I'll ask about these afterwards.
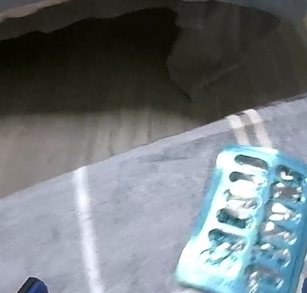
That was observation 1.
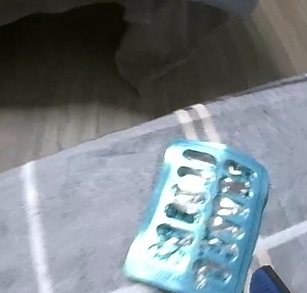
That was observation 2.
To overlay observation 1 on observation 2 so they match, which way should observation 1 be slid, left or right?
Left
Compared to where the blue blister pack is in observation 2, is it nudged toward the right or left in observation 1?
Right
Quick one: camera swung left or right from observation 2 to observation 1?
Left
